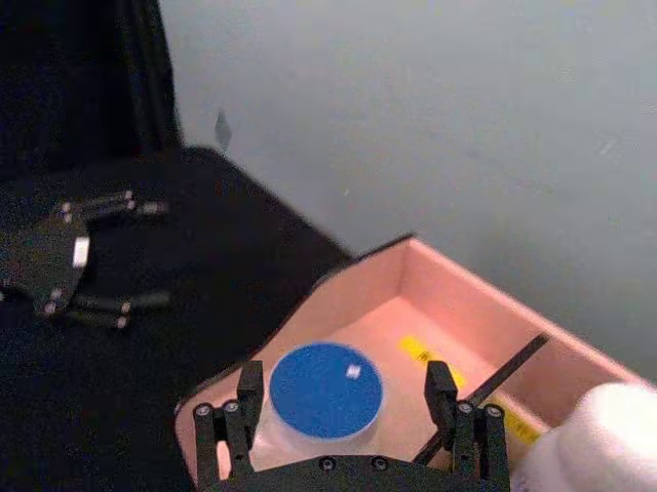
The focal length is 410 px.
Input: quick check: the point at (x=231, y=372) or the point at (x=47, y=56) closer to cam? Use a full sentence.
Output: Comparing the point at (x=231, y=372) and the point at (x=47, y=56), the smaller distance from the camera belongs to the point at (x=231, y=372).
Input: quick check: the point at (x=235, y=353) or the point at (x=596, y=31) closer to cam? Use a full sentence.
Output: Comparing the point at (x=235, y=353) and the point at (x=596, y=31), the smaller distance from the camera belongs to the point at (x=596, y=31).
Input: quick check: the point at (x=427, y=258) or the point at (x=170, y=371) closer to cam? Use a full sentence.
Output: Comparing the point at (x=427, y=258) and the point at (x=170, y=371), the smaller distance from the camera belongs to the point at (x=427, y=258).
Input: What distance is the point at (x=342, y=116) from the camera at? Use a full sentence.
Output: The distance between the camera and the point at (x=342, y=116) comes out to 0.438 meters.
